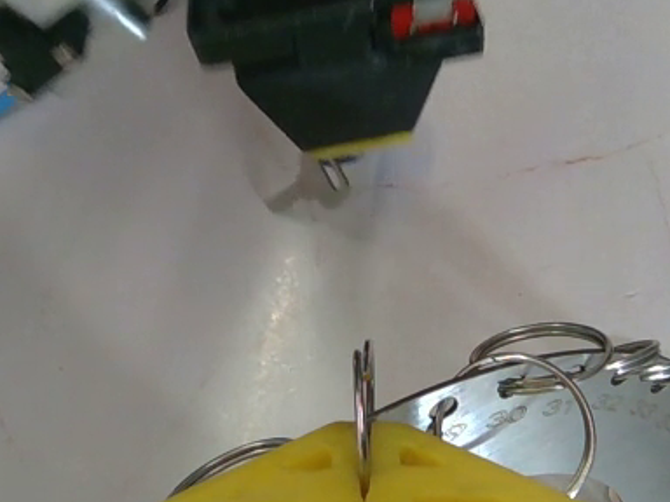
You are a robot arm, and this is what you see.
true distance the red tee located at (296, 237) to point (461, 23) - Not found.
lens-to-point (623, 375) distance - 5.1 inches.
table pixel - (61, 314)
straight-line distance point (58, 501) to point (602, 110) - 10.1 inches.
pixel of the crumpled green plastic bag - Not in the image.
